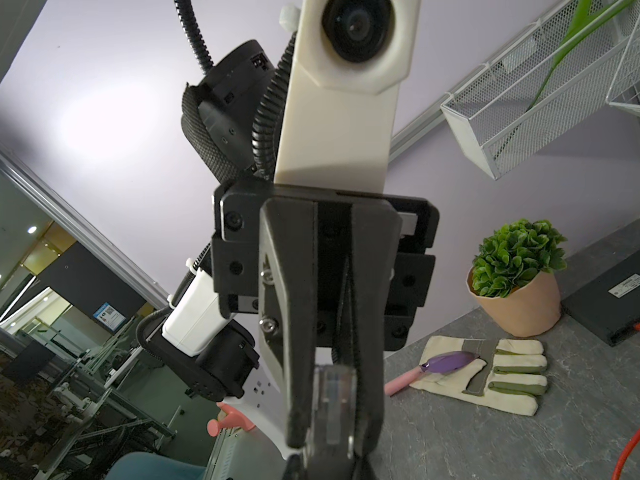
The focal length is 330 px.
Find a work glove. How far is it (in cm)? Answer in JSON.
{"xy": [496, 375], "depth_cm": 59.2}
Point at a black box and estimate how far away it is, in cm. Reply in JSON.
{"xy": [638, 291], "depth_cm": 51.1}
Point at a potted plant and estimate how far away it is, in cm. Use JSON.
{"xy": [515, 266], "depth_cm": 53.1}
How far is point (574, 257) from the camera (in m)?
0.665
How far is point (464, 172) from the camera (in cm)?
65.4
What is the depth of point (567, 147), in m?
0.621
